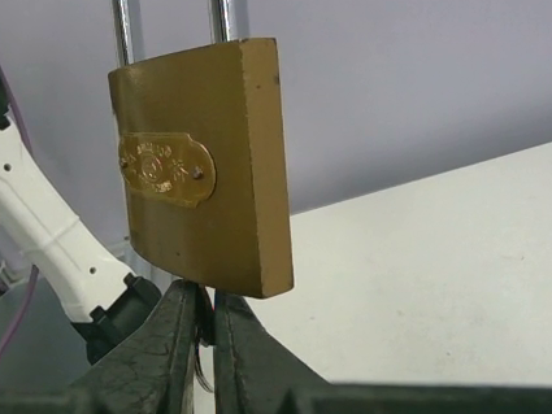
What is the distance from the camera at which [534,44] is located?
0.790 metres

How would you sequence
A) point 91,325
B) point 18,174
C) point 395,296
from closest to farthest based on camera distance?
point 18,174 → point 91,325 → point 395,296

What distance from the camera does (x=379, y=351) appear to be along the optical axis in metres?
0.601

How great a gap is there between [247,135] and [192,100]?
16 millimetres

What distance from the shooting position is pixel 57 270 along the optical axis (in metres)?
0.495

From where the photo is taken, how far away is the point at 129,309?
527 millimetres

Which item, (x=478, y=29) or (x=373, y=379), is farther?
(x=478, y=29)

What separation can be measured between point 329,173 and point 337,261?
174 millimetres

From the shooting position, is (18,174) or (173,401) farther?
(18,174)

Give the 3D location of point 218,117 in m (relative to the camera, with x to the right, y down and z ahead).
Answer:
(-0.012, -0.018, 0.112)

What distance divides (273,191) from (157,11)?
62.6cm

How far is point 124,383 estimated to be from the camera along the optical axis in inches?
3.11

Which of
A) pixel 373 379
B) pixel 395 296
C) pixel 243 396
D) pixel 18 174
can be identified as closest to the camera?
pixel 243 396

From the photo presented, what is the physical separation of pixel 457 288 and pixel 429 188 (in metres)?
0.190

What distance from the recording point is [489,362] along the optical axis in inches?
22.21

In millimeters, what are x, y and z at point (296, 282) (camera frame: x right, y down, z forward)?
(24, 95, 711)

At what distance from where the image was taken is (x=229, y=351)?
98mm

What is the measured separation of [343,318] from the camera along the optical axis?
2.128 feet

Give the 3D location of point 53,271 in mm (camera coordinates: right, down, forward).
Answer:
(-205, 60, 500)

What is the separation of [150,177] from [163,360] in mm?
56

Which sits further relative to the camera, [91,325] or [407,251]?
[407,251]

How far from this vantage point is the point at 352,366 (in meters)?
0.594
